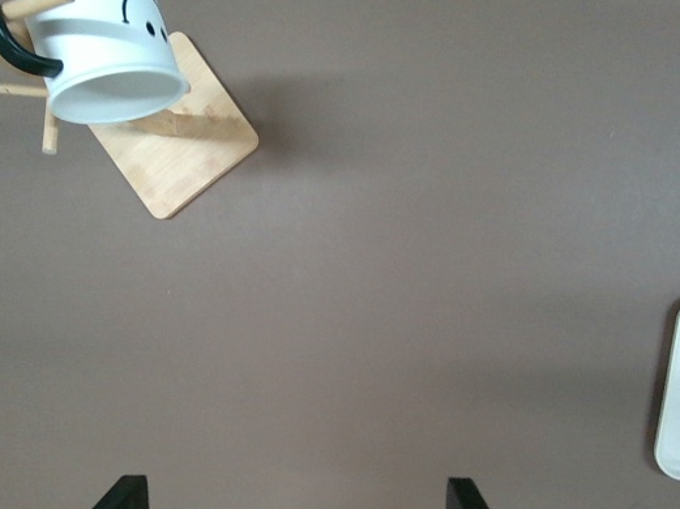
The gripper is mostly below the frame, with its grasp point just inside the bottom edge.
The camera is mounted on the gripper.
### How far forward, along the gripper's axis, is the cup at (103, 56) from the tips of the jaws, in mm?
That'd be 167 mm.

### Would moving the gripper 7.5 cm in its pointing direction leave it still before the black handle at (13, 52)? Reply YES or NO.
YES

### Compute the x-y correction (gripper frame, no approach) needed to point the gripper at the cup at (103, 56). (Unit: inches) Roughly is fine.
The in-plane displacement from the gripper axis to the cup at (103, 56) amounts to 5 in left and 8 in up.

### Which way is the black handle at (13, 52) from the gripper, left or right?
I'd say left.

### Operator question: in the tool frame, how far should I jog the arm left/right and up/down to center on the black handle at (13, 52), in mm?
The gripper should go 176 mm left and 204 mm up.

